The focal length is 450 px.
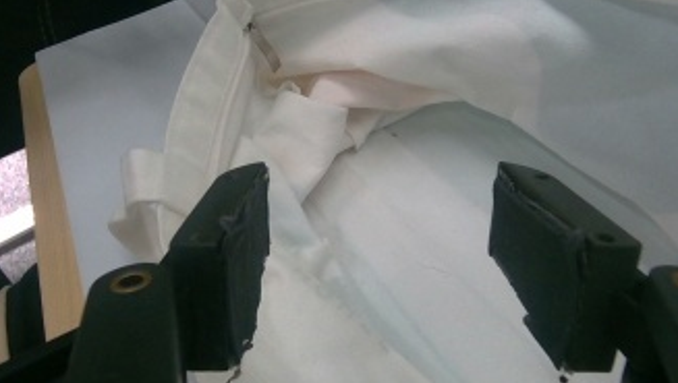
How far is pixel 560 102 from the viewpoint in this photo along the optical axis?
0.22 metres

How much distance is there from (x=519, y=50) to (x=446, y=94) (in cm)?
5.0

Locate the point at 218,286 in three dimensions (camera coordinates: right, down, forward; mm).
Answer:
(-19, 15, 73)

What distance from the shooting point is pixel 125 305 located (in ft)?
0.21

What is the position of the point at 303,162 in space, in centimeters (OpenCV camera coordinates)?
(-1.9, -1.6, 24.5)

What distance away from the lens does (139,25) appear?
0.45 metres

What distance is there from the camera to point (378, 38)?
0.782ft

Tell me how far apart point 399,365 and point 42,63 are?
1.485ft

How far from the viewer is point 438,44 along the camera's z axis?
0.719 ft

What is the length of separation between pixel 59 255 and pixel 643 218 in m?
0.33

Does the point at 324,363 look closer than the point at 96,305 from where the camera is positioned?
No

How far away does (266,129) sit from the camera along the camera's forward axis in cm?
25.3

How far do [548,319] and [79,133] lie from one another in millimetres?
377

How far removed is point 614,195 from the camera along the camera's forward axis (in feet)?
0.70

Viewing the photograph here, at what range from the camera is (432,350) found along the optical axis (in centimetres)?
20.2

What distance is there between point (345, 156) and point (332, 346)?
0.13 meters

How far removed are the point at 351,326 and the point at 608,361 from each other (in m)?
0.12

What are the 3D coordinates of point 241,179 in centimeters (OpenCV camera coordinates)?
(-2.1, -0.3, 9.7)

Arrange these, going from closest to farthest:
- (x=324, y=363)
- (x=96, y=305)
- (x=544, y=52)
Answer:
(x=96, y=305), (x=324, y=363), (x=544, y=52)

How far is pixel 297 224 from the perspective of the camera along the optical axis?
231mm

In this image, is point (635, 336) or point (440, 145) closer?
point (635, 336)

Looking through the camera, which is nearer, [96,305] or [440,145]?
[96,305]

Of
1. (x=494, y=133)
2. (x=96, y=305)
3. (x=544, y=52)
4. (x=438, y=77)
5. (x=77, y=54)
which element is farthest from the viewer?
(x=77, y=54)
